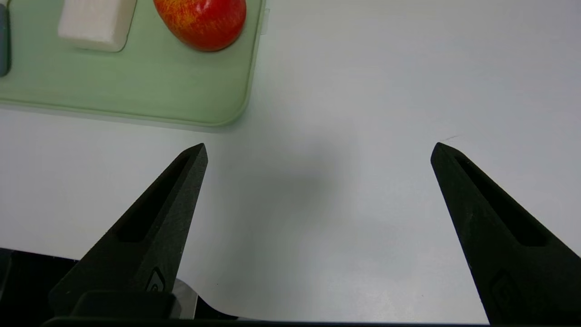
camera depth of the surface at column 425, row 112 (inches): 11.1
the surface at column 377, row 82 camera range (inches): 11.4
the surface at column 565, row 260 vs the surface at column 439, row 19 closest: surface at column 565, row 260
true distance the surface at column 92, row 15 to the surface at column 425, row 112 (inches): 13.4
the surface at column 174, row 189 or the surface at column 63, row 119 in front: surface at column 174, row 189
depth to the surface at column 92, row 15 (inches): 11.4
